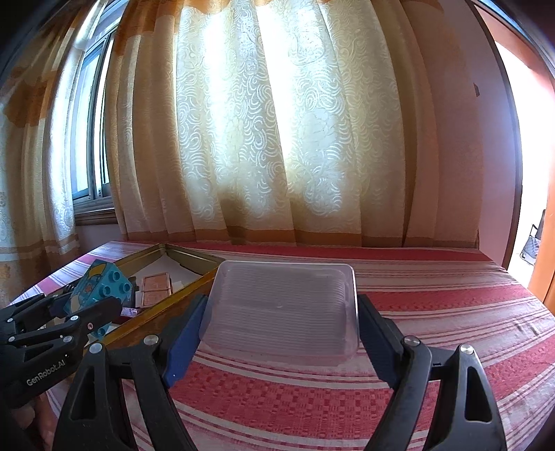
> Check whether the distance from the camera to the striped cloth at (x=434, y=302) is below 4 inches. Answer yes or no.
no
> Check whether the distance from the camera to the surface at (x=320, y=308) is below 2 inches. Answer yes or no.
no
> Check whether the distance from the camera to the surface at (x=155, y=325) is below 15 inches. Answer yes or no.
yes
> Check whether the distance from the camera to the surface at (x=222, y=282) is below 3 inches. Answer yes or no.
no
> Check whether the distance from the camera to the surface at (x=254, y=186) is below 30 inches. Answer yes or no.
yes
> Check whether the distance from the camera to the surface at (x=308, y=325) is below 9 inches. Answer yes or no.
yes
